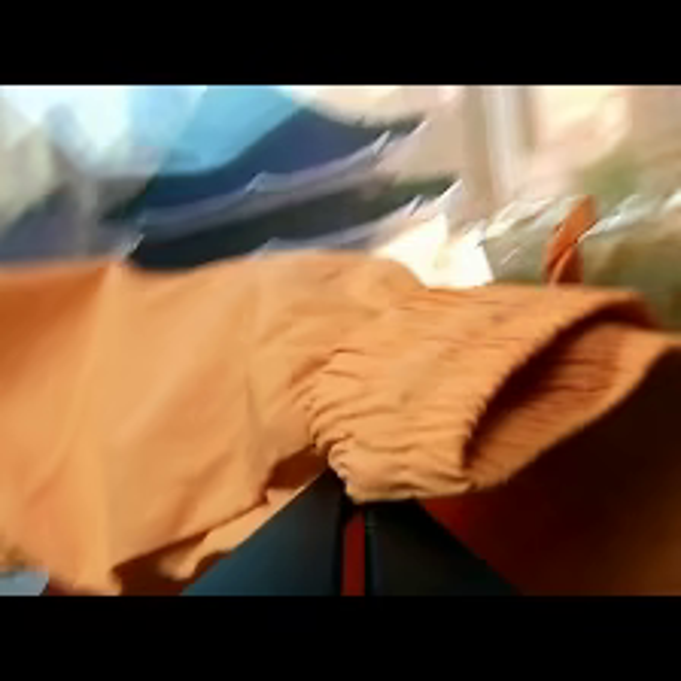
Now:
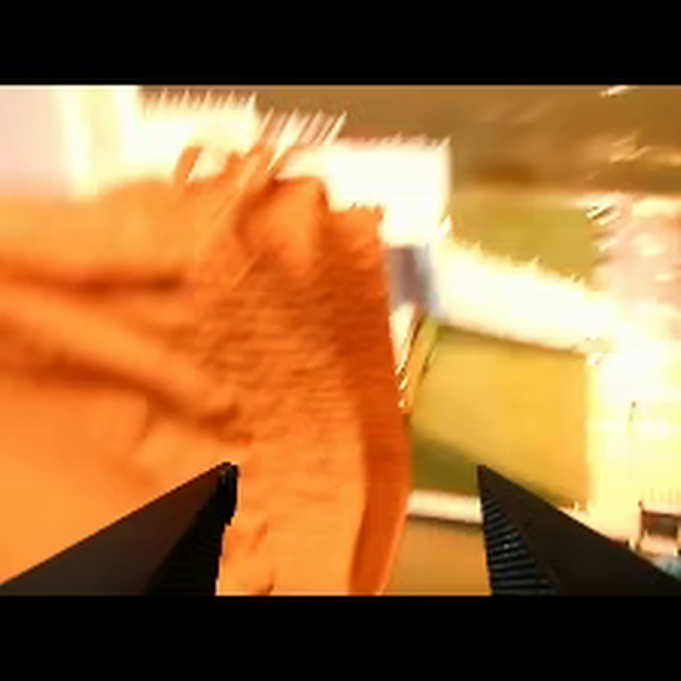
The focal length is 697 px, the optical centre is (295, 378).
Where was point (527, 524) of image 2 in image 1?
on the gripper
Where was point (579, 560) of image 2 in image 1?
on the gripper
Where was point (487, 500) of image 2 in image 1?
on the gripper
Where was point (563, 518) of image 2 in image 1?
on the gripper
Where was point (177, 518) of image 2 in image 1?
on the gripper
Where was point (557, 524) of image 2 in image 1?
on the gripper
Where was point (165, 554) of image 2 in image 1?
on the gripper
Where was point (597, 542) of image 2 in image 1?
on the gripper
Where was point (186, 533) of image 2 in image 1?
on the gripper
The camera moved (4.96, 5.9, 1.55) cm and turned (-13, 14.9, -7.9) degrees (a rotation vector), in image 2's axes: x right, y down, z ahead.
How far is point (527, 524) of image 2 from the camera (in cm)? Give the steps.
Match in image 1: it moves with the camera, so can't triangulate
Depth ≈ 13.0 cm
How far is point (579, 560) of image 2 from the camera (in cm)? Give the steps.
Match in image 1: it moves with the camera, so can't triangulate
Depth ≈ 11.4 cm
